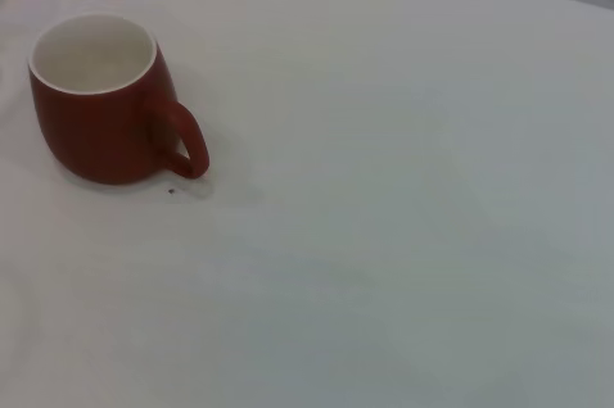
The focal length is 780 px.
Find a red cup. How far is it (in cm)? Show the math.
Location: (96, 121)
Opposite edges: (47, 140), (171, 78)
Span in pixels = sqrt((171 - 47)^2 + (140 - 78)^2) = 139 px
Actual span: about 9.4 cm
Depth = focal length * actual span / span in pixels = 780 * 9.4 / 139 = 52.7 cm
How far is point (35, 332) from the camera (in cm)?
50.4
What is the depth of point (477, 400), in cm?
50.7
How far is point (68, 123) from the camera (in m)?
0.512
